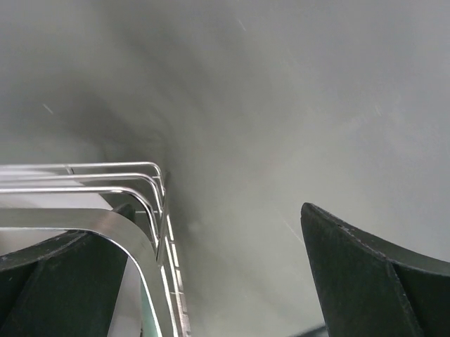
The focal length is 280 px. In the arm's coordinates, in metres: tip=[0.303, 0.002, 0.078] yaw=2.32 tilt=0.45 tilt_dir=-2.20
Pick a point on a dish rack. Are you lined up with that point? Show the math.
Dish rack: at (155, 210)
Where the gripper would land: (227, 161)
Gap right in the image: about -0.060 m
Gap up in the image: about -0.049 m
Image right, in the arm's axes = (cos(yaw), sin(yaw)) = (cos(2.32), sin(2.32)) = (-0.681, 0.732)
Image up, in the arm's axes = (-sin(yaw), cos(yaw)) = (-0.732, -0.681)
Move = gap right * image right + gap up * image up = -0.060 * (-0.681, 0.732) + (-0.049) * (-0.732, -0.681) = (0.077, -0.011) m
Goal = tip + move = (0.303, 0.002) + (0.077, -0.011) = (0.380, -0.009) m
Distance to move = sqrt(0.077^2 + (-0.011)^2) = 0.078 m
Lined up (within 0.02 m)? 0.078 >= 0.02, so no
